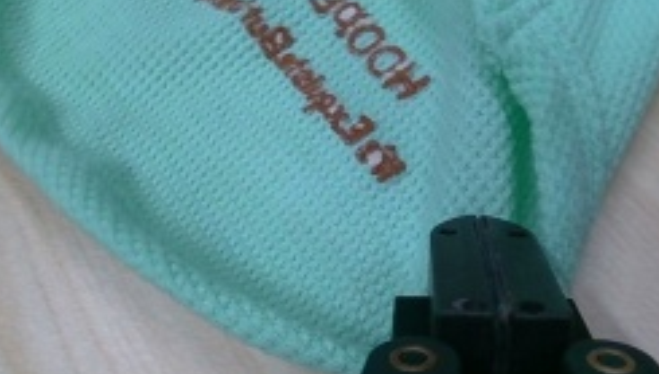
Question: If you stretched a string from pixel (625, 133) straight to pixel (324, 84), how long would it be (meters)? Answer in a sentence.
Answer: The distance from pixel (625, 133) to pixel (324, 84) is 0.062 m.

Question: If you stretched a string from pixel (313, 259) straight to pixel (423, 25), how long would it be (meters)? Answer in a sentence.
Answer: The distance from pixel (313, 259) to pixel (423, 25) is 0.063 m.

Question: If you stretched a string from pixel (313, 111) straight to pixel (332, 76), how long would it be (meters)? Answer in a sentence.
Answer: The distance from pixel (313, 111) to pixel (332, 76) is 0.010 m.

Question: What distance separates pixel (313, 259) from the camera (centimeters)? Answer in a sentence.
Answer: The distance from the camera to pixel (313, 259) is 10.5 cm.

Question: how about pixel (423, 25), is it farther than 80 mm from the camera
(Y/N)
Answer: Y

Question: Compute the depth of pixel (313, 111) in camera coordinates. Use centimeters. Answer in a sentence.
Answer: The distance between the lens and pixel (313, 111) is 12.4 cm.

